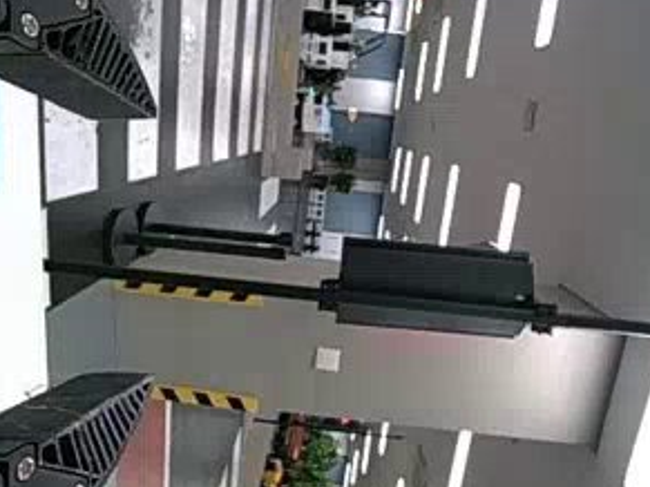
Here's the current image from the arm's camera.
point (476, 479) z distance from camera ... 428cm
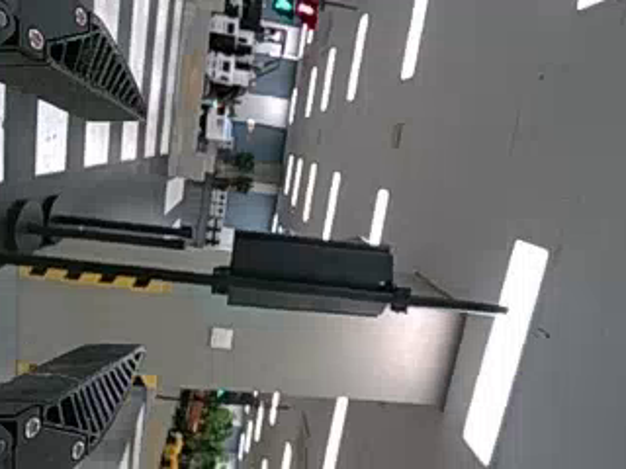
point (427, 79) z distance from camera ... 366cm
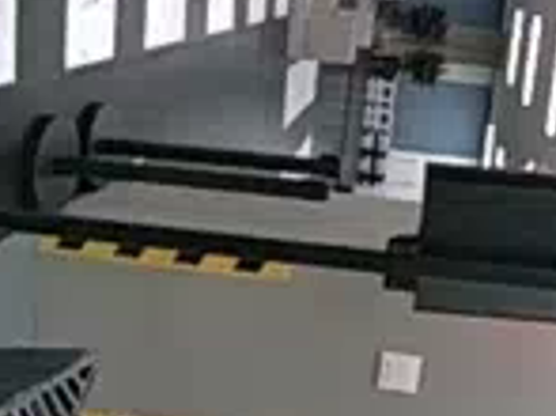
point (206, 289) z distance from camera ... 256cm
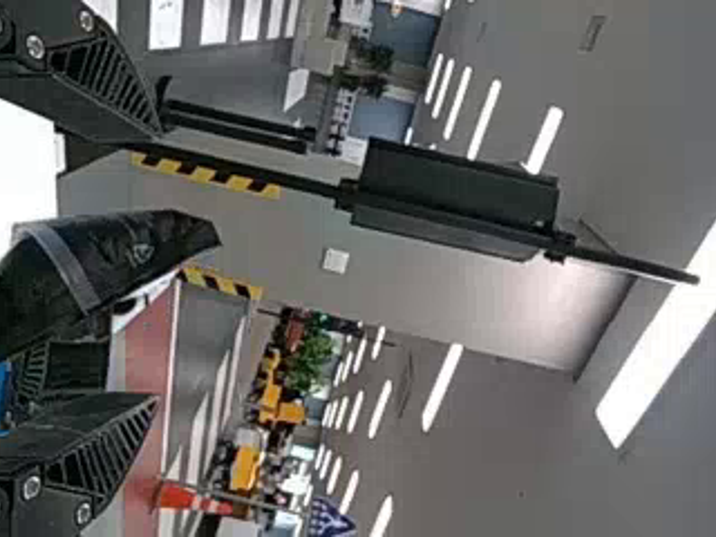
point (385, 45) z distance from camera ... 1139cm
